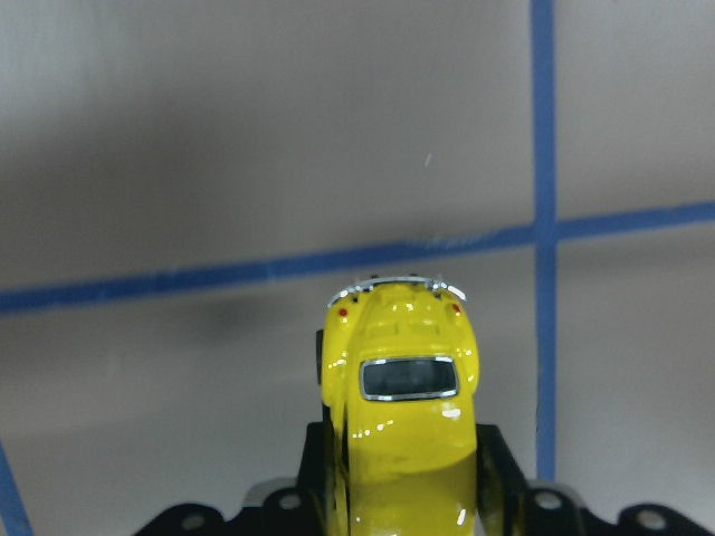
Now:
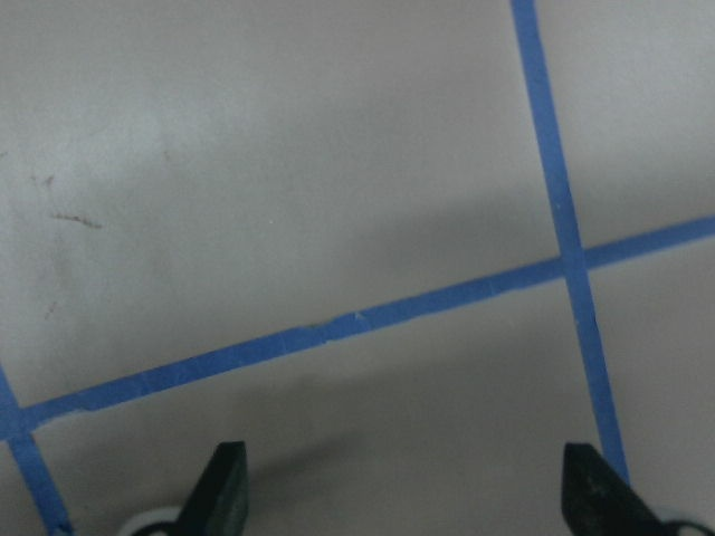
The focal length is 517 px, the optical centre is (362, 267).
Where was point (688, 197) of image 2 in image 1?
out of view
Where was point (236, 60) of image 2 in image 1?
out of view
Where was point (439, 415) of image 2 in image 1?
out of view
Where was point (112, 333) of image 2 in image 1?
out of view
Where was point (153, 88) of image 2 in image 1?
out of view
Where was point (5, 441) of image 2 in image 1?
out of view
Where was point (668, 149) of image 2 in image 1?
out of view
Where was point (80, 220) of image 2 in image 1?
out of view
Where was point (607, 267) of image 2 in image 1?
out of view
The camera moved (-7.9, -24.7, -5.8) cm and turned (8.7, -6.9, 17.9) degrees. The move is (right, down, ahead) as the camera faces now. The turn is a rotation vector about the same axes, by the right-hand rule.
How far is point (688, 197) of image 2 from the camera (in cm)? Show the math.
In image 1: out of view, so can't triangulate
Estimated depth ≈ 23.2 cm
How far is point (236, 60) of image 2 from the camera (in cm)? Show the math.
In image 1: out of view, so can't triangulate
Estimated depth ≈ 20.9 cm
